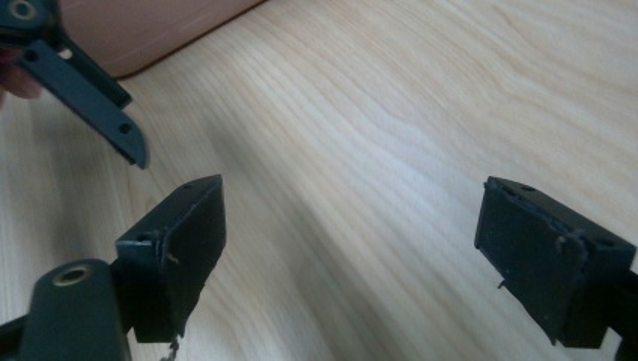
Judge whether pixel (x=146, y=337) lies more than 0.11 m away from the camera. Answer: No.
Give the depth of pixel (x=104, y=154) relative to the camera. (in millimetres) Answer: About 193 mm.
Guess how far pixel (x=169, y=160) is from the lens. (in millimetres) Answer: About 181 mm.
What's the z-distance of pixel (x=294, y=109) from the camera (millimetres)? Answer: About 183 mm.
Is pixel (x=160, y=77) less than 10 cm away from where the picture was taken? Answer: No.
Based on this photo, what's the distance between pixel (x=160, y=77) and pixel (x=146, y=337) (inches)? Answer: About 7.7 in.
